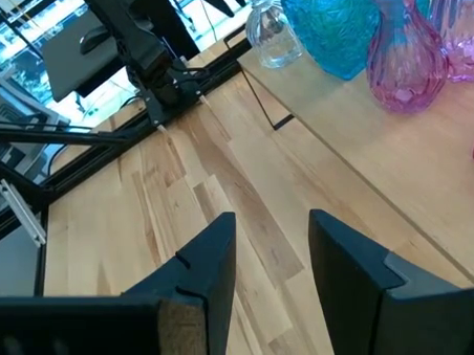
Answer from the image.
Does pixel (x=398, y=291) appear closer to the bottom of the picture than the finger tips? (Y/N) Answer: Y.
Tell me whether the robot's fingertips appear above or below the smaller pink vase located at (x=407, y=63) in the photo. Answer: The robot's fingertips appear below the smaller pink vase located at (x=407, y=63) in the photo.
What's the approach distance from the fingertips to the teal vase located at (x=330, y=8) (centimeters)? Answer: I'd say 22.4 centimeters.
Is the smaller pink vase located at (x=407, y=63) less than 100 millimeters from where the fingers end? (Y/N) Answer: N
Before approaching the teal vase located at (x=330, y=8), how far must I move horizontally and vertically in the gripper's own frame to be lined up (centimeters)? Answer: Aligning the claw with the teal vase located at (x=330, y=8) in the gripper's frame takes 6.6 centimeters to the right and 8.1 centimeters up.
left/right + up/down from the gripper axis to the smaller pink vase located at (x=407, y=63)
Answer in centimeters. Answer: You'd move 11.3 centimeters to the right and 4.0 centimeters up.
